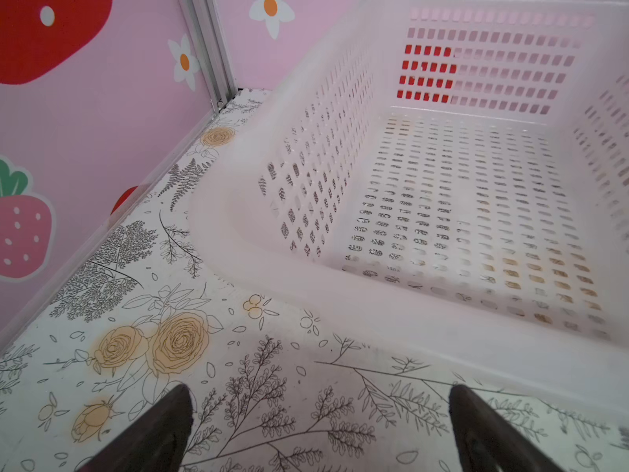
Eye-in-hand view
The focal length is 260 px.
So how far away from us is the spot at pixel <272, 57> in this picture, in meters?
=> 0.405 meters
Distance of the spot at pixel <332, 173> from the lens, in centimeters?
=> 21.0 centimeters
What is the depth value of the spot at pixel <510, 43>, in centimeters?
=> 27.5 centimeters
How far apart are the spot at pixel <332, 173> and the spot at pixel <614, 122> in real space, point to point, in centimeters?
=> 24.1 centimeters
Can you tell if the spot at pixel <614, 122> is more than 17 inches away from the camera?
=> no
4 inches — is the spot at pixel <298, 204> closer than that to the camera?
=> no
